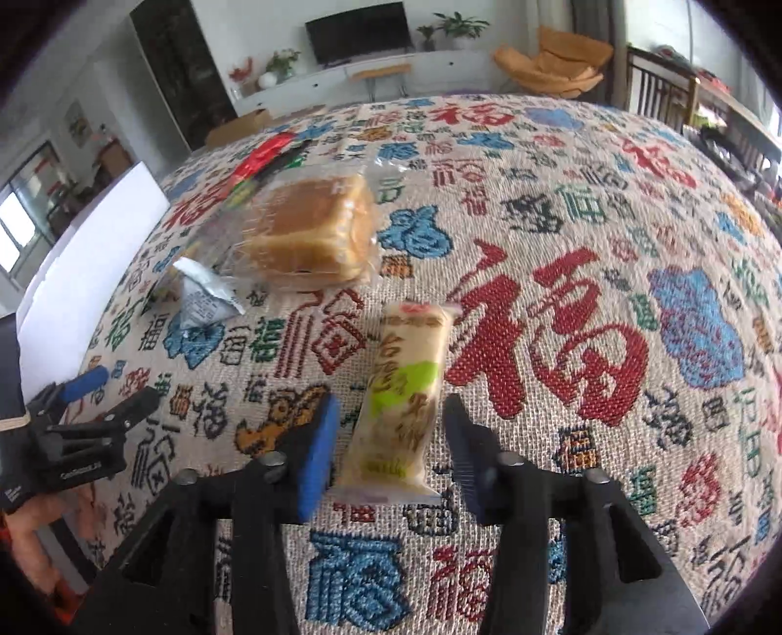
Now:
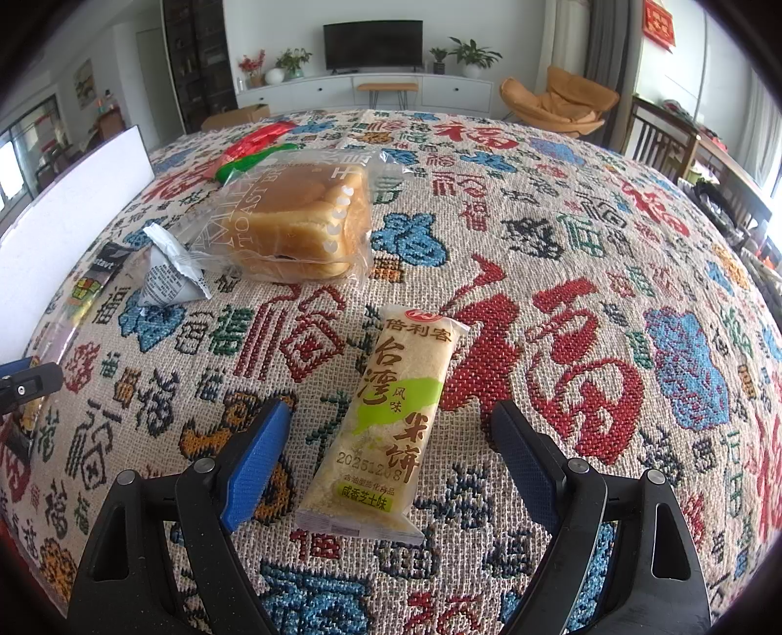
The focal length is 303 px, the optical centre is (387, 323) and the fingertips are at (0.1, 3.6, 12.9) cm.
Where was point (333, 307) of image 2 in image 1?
[353, 307]
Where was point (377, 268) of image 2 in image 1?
[388, 266]
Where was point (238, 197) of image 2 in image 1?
[254, 223]
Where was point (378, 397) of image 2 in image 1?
[385, 385]
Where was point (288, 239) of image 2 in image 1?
[303, 255]
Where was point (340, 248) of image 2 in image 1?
[350, 256]
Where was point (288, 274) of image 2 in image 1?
[310, 283]
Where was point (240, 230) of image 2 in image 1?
[261, 253]
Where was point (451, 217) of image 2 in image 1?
[452, 206]
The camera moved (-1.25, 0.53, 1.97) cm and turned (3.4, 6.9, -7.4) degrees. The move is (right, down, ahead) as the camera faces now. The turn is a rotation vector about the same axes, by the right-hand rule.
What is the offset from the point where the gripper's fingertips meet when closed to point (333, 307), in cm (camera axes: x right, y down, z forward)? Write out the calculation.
In image 1: (353, 307)
Lens distortion: small
With the camera's turn undone = (353, 307) rotated by (-3.4, -6.9, 7.4) degrees = (317, 318)
Shift in x = 317 - 333 = -16 px
Pixels from centre = 317 - 387 = -70 px
Depth = (focal length * move right - pixels from centre * move ahead) / shift = (303 * (-1.25) - (-70) * 1.97) / (-16) = (-378.75 - (-137.9)) / (-16) = -240.85 / (-16) = 15.1 cm
Right of the camera = (x - centre x) * depth / focal length = (333 - 387) * 15.1 / 303 = -2.7 cm
Down from the camera = (y - centre y) * depth / focal length = (307 - 323) * 15.1 / 303 = -0.8 cm
Offset = (right, down, depth) - fingertips = (-2.7, -0.8, 15.1) - (0.1, 3.6, 12.9) = (-2.8, -4.4, 2.2) cm
Between the fingers? no
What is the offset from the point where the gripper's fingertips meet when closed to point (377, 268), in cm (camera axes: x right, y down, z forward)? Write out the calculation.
In image 1: (388, 266)
Lens distortion: small
With the camera's turn undone = (388, 266) rotated by (-3.4, -6.9, 7.4) degrees = (358, 282)
Shift in x = 358 - 377 = -19 px
Pixels from centre = 358 - 387 = -29 px
Depth = (focal length * move right - pixels from centre * move ahead) / shift = (303 * (-1.25) - (-29) * 1.97) / (-19) = (-378.75 - (-57.13)) / (-19) = -321.62 / (-19) = 16.9 cm
Right of the camera = (x - centre x) * depth / focal length = (377 - 387) * 16.9 / 303 = -0.6 cm
Down from the camera = (y - centre y) * depth / focal length = (268 - 323) * 16.9 / 303 = -3.1 cm
Offset = (right, down, depth) - fingertips = (-0.6, -3.1, 16.9) - (0.1, 3.6, 12.9) = (-0.7, -6.7, 4.0) cm
Between the fingers? no
